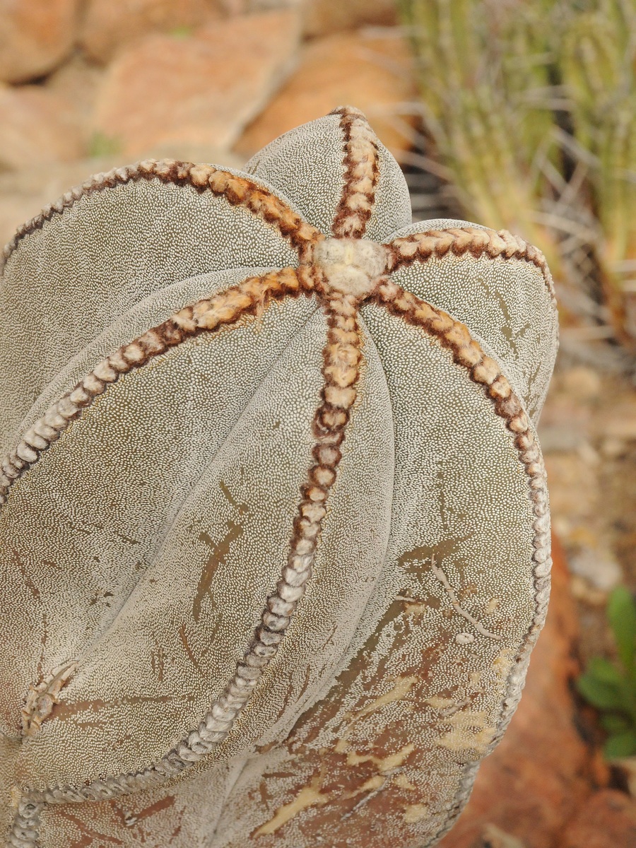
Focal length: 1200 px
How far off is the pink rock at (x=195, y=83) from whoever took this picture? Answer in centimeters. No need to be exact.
103 centimeters.
